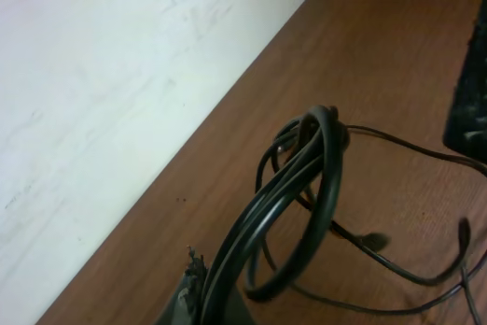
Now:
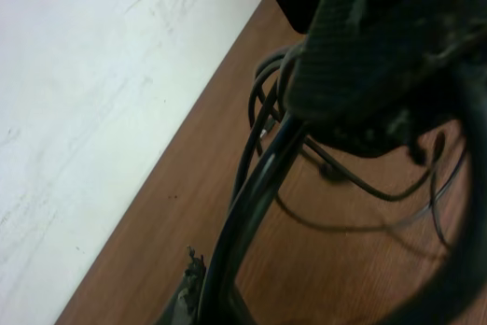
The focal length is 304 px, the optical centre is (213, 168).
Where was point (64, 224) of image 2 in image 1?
[70, 212]
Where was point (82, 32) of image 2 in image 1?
[116, 26]
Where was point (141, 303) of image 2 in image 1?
[137, 301]
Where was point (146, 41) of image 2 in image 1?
[175, 44]
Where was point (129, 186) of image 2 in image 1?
[138, 183]
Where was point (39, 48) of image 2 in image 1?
[74, 36]
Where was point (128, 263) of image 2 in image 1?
[128, 260]
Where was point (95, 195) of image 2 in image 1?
[104, 188]
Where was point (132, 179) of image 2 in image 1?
[141, 177]
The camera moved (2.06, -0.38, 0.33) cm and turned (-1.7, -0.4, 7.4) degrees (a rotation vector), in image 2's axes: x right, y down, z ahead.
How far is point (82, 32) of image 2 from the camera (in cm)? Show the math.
Match in image 1: (116, 26)
Lens distortion: small
Corrected for the turn = (116, 26) rotated by (1.7, 0.4, -7.4) degrees = (99, 29)
Disparity in x = 99 − 82 = 17 px
Pixels from centre = 99 − 213 = -114 px
Depth = (focal length × move right − pixels from centre × move ahead) ÷ disparity = (304 × 2.06 − (-114) × 0.33) ÷ 17 = (626.24 − (-37.62)) ÷ 17 = 663.86 ÷ 17 = 39.1 cm
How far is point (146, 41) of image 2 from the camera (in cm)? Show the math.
Match in image 1: (175, 44)
Lens distortion: small
Corrected for the turn = (175, 44) rotated by (1.7, 0.4, -7.4) degrees = (160, 39)
Disparity in x = 160 − 146 = 14 px
Pixels from centre = 160 − 213 = -53 px
Depth = (focal length × move right − pixels from centre × move ahead) ÷ disparity = (304 × 2.06 − (-53) × 0.33) ÷ 14 = (626.24 − (-17.49)) ÷ 14 = 643.73 ÷ 14 = 46.0 cm
